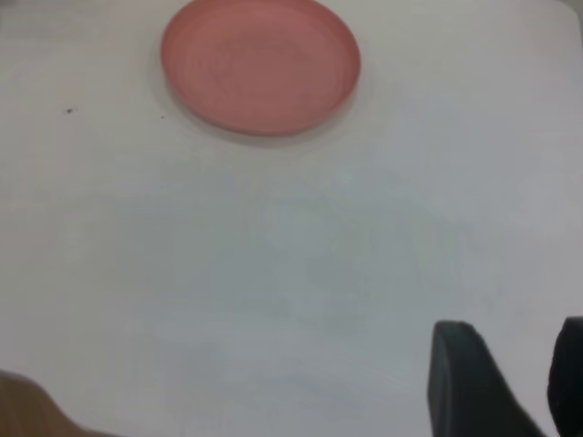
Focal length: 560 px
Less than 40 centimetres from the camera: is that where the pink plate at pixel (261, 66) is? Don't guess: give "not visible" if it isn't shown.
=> nope
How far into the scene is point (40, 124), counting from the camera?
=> 52.7 centimetres or so.
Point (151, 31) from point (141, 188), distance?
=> ~20.1 centimetres
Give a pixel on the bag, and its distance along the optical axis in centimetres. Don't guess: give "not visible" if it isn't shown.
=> not visible
